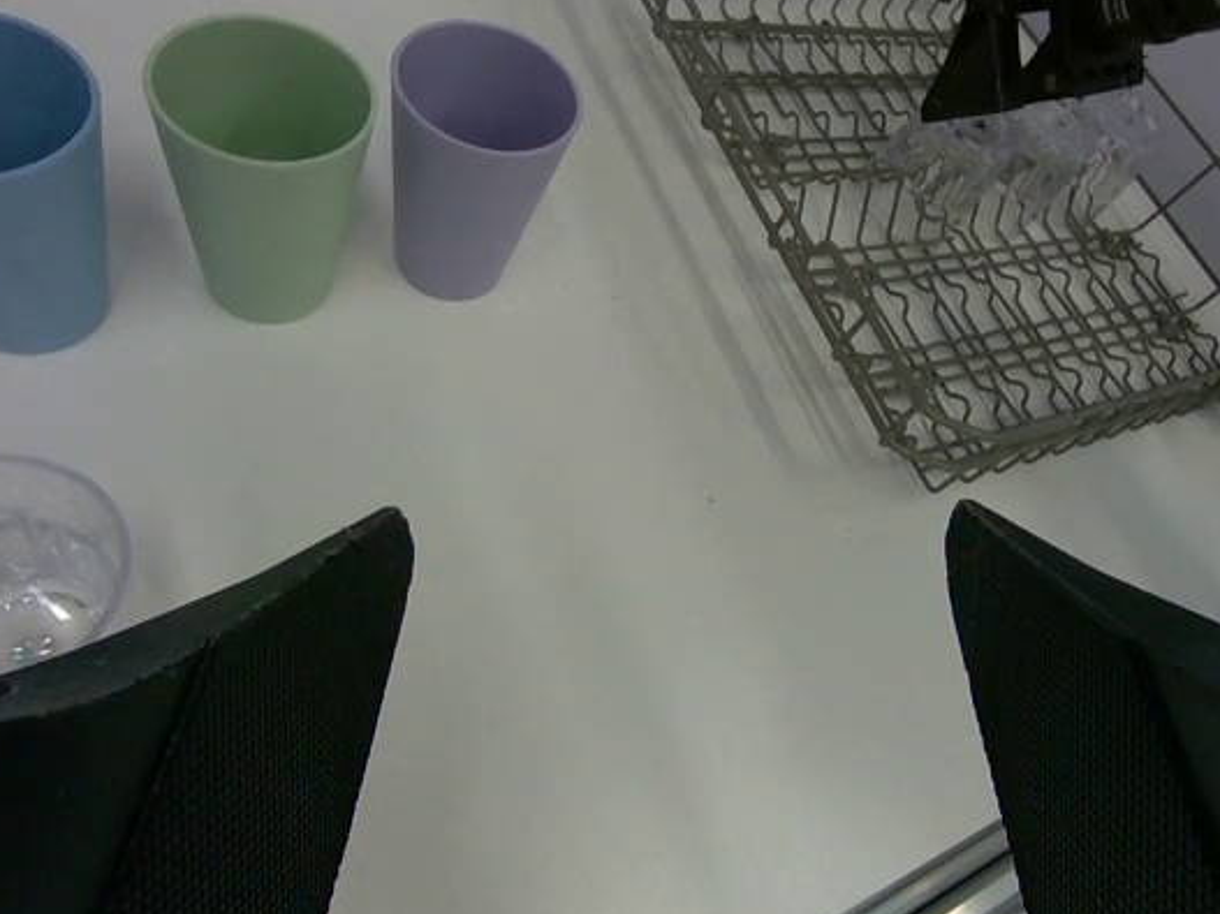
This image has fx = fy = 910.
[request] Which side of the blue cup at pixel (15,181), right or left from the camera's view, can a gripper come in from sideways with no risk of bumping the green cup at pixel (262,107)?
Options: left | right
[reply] left
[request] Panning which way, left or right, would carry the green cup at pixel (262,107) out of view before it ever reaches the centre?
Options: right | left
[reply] right
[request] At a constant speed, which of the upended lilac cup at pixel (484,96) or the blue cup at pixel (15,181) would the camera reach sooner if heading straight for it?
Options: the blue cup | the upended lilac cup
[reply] the blue cup
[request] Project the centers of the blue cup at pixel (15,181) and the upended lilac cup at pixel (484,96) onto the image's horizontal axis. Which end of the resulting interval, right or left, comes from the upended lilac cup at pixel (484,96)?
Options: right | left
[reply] right
